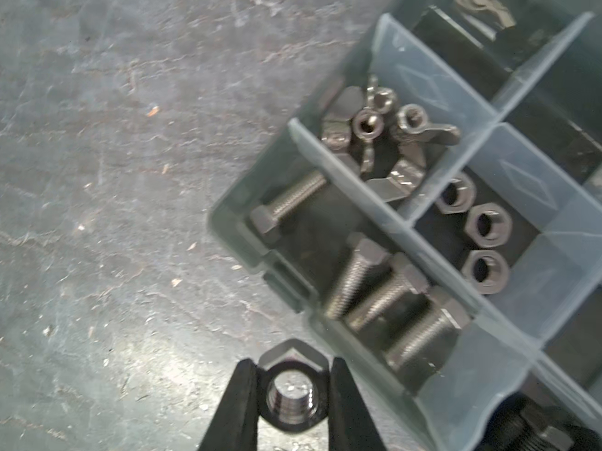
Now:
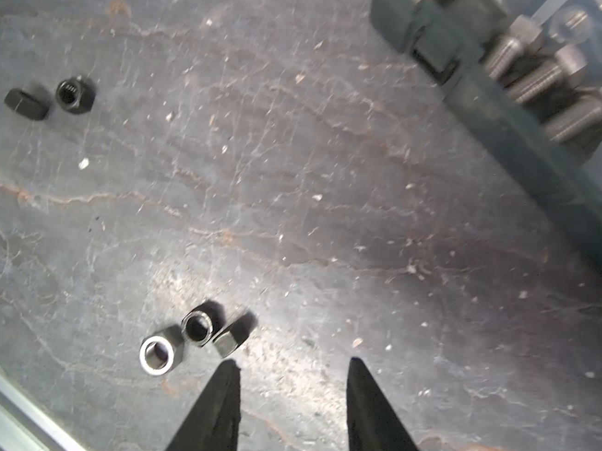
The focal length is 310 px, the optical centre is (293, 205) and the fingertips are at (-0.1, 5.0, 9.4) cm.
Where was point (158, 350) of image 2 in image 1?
out of view
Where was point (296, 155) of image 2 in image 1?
[179, 363]
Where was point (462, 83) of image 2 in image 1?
[311, 320]
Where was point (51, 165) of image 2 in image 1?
out of view
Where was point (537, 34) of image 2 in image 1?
[382, 256]
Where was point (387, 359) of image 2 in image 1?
out of view
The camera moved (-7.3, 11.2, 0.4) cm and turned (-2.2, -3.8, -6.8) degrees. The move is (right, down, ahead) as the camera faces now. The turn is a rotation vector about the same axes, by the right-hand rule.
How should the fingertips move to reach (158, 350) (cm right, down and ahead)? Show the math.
Match in image 1: out of view, so can't triangulate
Depth by eye ~ 20.6 cm
Right of the camera ~ -9.0 cm
Down from the camera ~ 9.1 cm
Offset = (right, down, depth) - fingertips = (-9.0, 9.1, 20.6) - (-0.1, 5.0, 9.4) = (-8.9, 4.1, 11.2) cm
Between the fingers? no
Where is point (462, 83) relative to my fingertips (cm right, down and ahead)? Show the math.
Match in image 1: (311, 320)
Lens distortion: small
With the camera's turn undone = (311, 320) rotated by (2.2, 3.8, 6.8) degrees = (318, 310)
Parallax in y = 310 - 83 = 227 px
Pixels from centre = 310 - 205 = 105 px
Depth = (focal length * move down - pixels from centre * move ahead) / parallax = (310 * 11.2 - 105 * 0.4) / 227 = (3472 - 42) / 227 = 3430 / 227 = 15.1 cm
Right of the camera ~ 8.3 cm
Down from the camera ~ -5.6 cm
Offset = (right, down, depth) - fingertips = (8.3, -5.6, 15.1) - (-0.1, 5.0, 9.4) = (8.4, -10.6, 5.7) cm
Between the fingers? no
